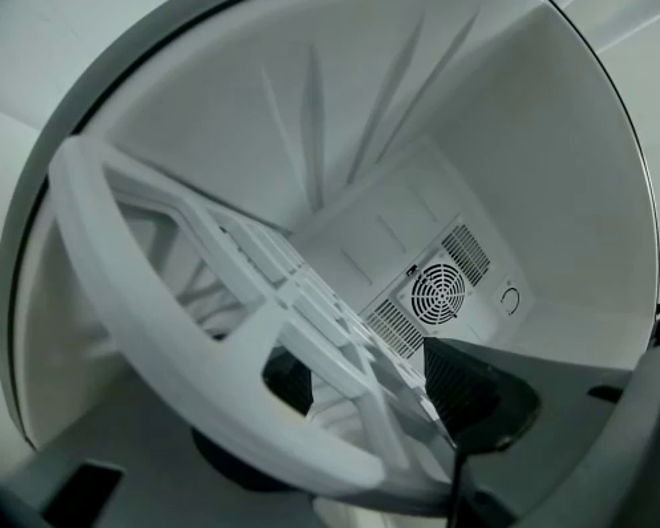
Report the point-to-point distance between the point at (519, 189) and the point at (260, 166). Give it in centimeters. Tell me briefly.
Approximately 25.6 centimeters.
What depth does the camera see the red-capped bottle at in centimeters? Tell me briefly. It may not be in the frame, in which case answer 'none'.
none
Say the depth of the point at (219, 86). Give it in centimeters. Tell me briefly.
Close to 2.9 centimeters.
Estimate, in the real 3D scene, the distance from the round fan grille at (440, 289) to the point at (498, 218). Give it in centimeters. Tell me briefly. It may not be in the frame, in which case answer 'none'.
My estimate is 13.6 centimeters.
